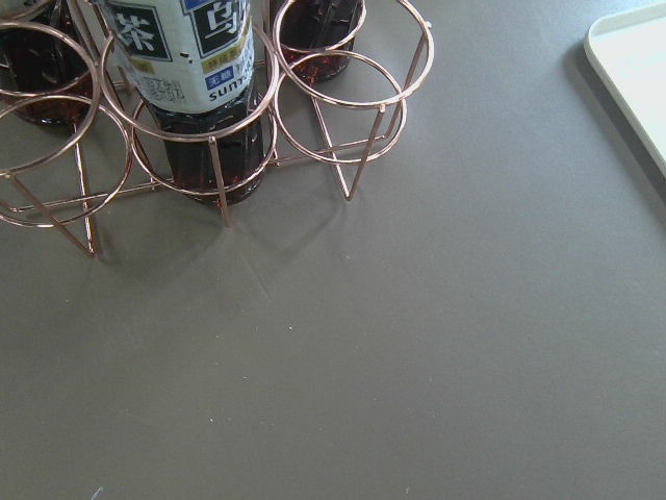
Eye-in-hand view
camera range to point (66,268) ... 0.314 meters
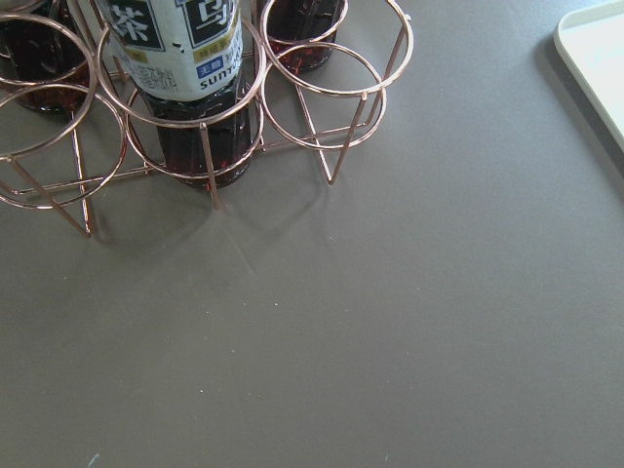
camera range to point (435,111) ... 0.389 meters
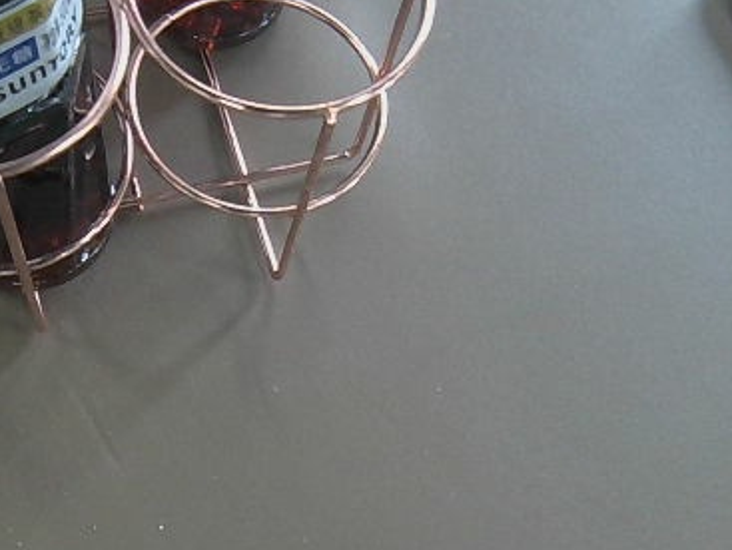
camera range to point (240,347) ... 0.339 meters
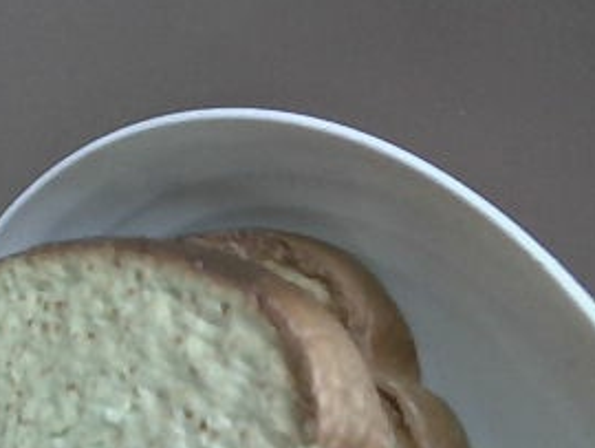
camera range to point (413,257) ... 0.188 meters
